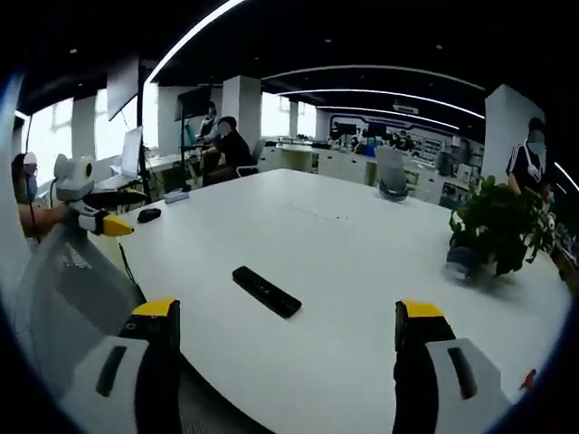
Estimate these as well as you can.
Question: Tell me the distance from the viewpoint to pixel (352, 290). Use m. Number only.
Answer: 0.342

Question: Distance between pixel (169, 227) and pixel (320, 332) please
Use m. Number only.
Answer: 0.546

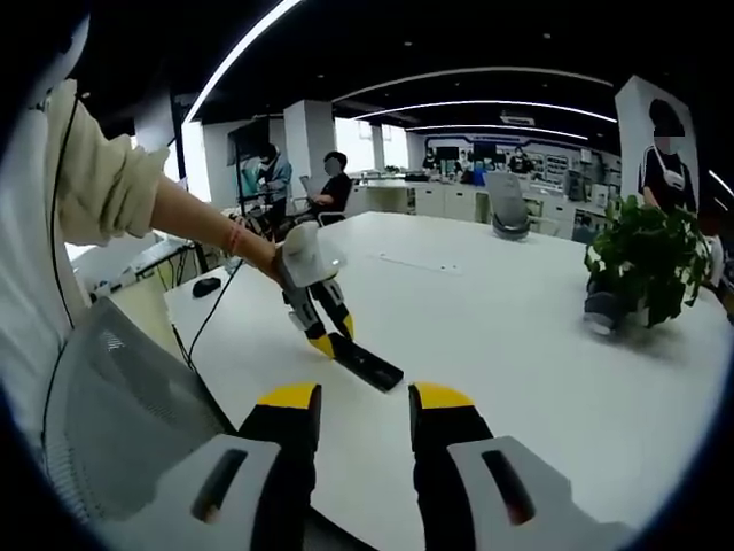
Question: Tell me the distance from the viewpoint to pixel (465, 309). Use m. Number only.
Answer: 0.461

Question: Distance between pixel (470, 180) and pixel (193, 147) please
Use m. Number only.
Answer: 3.867

